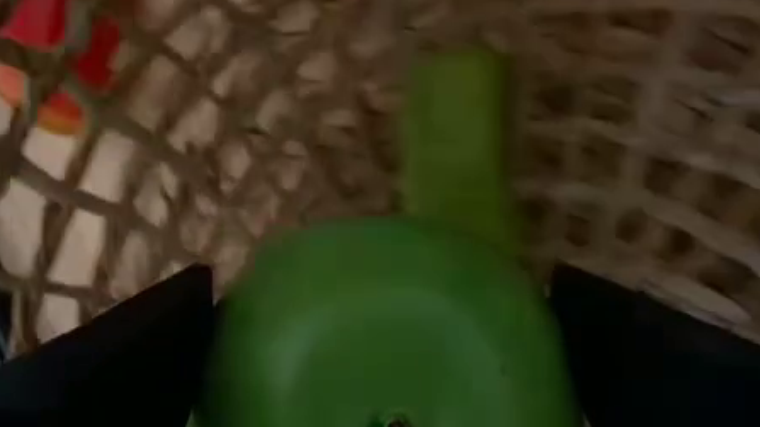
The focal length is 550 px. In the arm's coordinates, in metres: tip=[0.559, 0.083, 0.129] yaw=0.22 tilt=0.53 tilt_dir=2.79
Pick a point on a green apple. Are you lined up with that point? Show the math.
Green apple: pixel (388, 359)
Spot straight below the gripper: (391, 297)
Error right in the picture ≈ 0.009 m
Error up in the picture ≈ -0.003 m
Picture right, in the arm's axes = (cos(yaw), sin(yaw)) = (cos(0.22), sin(0.22)) = (0.976, 0.218)
Picture up, in the arm's axes = (-sin(yaw), cos(yaw)) = (-0.218, 0.976)
Move = error right × picture right + error up × picture up = 0.009 × (0.976, 0.218) + (-0.003) × (-0.218, 0.976) = (0.009, -0.001) m
New position = tip + move = (0.559, 0.083) + (0.009, -0.001) = (0.568, 0.082) m
Length of the move = √(0.009² + (-0.001)²) = 0.009 m
Lined up (within 0.02 m)? 0.009 < 0.02, so yes
